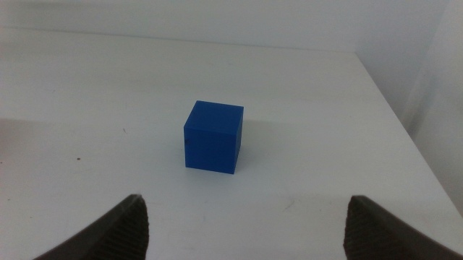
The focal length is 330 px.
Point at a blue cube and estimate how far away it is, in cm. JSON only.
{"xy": [213, 127], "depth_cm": 30.1}
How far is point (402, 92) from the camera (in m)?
0.647
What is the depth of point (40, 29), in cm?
63.7
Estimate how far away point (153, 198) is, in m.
0.292
